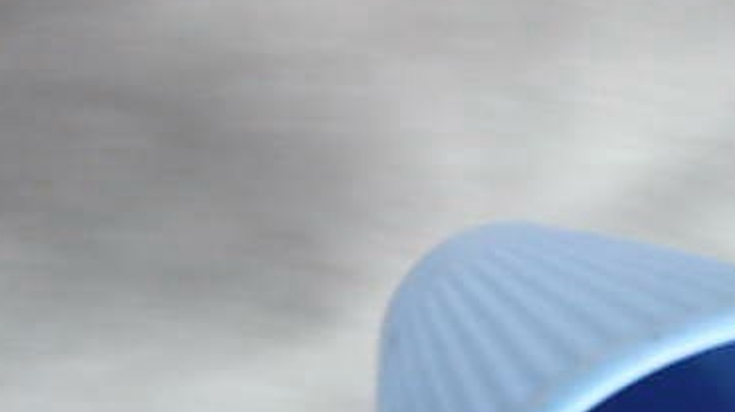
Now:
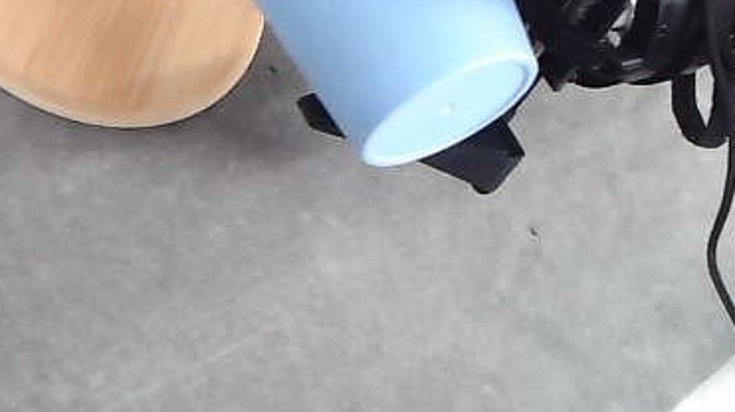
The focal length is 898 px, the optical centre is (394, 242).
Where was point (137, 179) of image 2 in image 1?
out of view
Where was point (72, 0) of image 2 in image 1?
out of view
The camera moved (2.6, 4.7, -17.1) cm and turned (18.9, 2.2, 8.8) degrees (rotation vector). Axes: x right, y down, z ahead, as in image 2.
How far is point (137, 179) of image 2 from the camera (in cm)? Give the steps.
Match in image 1: out of view, so can't triangulate
Depth by eye ≈ 38.1 cm
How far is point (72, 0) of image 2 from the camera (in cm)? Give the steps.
Match in image 1: out of view, so can't triangulate
Depth by eye ≈ 37.3 cm
